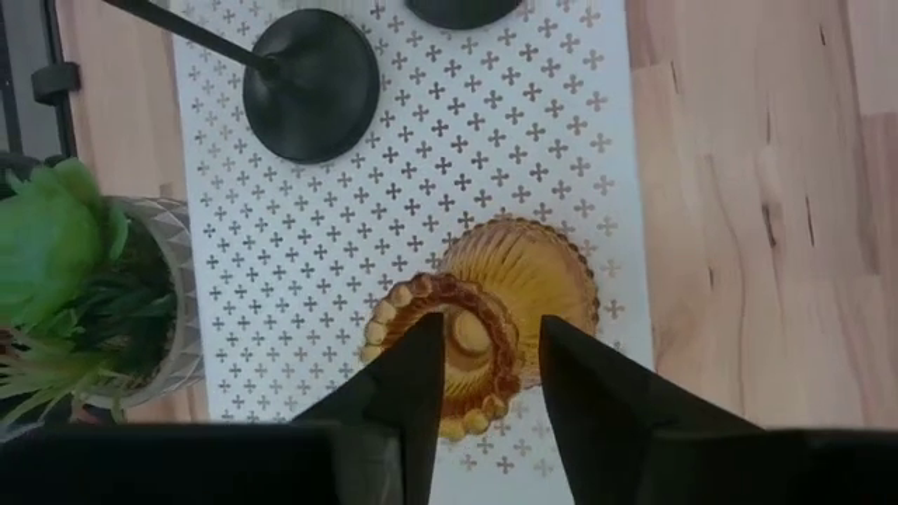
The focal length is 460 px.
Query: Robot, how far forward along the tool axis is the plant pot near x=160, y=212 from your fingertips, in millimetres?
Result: 169 millimetres
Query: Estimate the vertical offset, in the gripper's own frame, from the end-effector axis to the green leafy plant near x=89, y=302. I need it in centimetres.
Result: down 5.0 centimetres
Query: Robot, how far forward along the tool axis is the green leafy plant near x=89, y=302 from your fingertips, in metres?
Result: 0.116 metres
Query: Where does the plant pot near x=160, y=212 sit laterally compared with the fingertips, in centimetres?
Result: left 18.6 centimetres
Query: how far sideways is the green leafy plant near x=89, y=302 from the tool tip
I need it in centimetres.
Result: left 19.9 centimetres
